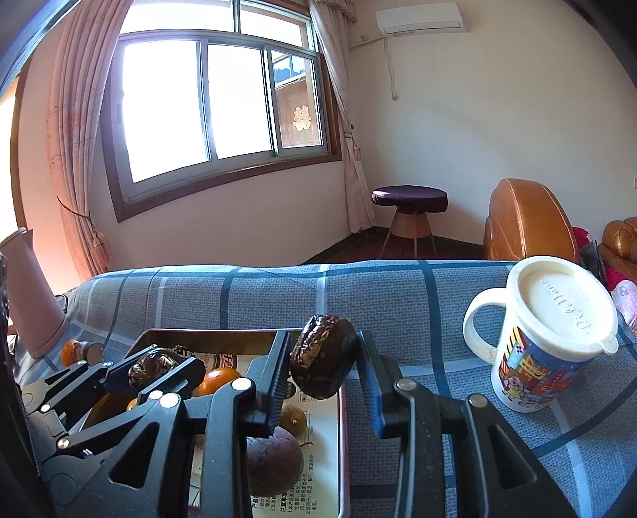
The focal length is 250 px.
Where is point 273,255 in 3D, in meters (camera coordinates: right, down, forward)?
(-0.333, -0.137, 1.701)

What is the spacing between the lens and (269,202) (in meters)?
1.567

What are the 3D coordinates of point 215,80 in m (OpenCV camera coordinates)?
(-0.657, -1.213, 1.063)

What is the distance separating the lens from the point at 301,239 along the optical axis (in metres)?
1.890

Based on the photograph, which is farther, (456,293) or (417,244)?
(417,244)

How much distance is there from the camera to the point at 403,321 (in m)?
0.209

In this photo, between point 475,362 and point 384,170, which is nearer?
point 475,362

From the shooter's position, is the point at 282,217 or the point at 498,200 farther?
the point at 282,217

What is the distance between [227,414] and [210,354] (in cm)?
18.1

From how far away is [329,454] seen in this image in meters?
0.135

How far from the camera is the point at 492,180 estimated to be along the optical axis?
5.278 feet

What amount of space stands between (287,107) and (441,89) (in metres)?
1.345

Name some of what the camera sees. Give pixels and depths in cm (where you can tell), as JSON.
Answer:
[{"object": "pink jug", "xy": [30, 293]}, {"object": "dark brown wrinkled round fruit", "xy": [323, 357], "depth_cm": 9.8}, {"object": "purple passion fruit", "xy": [273, 458], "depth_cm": 10.0}, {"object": "white lidded mug", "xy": [546, 335]}]

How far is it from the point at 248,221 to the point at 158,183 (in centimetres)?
62.4

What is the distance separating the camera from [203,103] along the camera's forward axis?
104.1 cm

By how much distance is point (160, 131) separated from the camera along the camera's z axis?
93.2cm

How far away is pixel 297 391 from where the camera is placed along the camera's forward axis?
18.8 centimetres

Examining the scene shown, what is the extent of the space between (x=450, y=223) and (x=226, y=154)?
1.969 m
